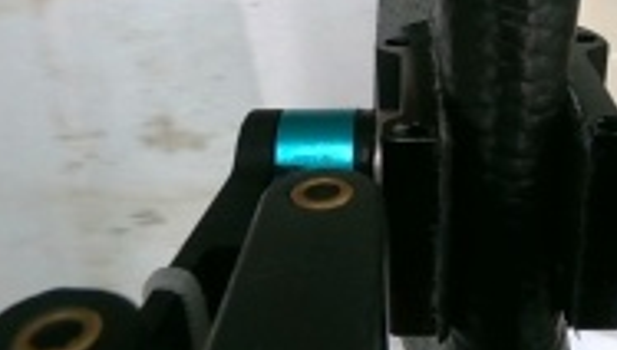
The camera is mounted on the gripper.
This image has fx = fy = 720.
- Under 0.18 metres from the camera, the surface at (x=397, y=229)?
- yes
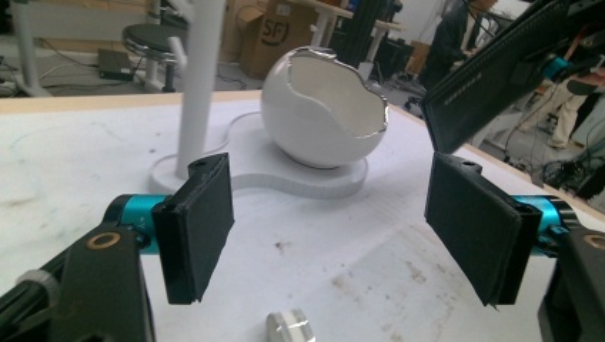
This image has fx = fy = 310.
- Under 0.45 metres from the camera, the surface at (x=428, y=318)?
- yes
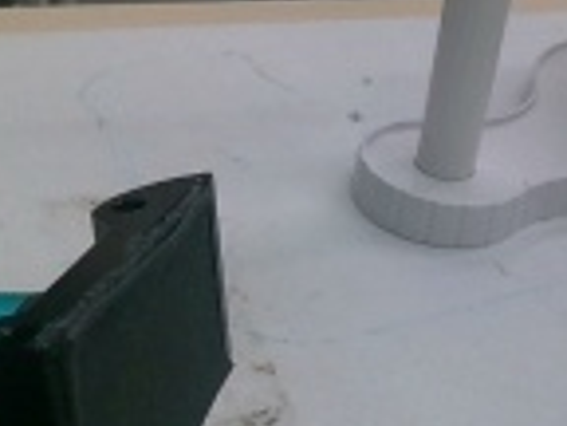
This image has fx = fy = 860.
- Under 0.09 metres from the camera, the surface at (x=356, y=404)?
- no
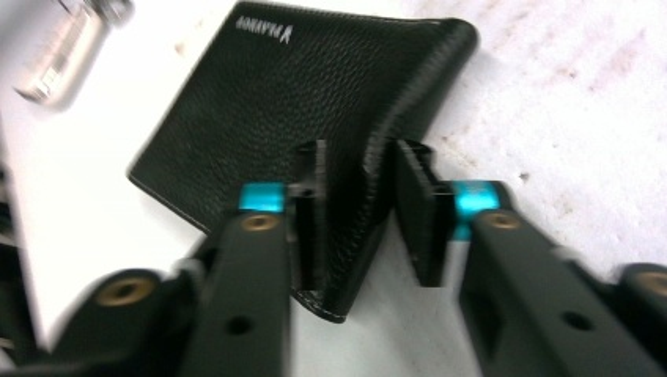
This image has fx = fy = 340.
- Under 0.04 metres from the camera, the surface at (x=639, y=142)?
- no
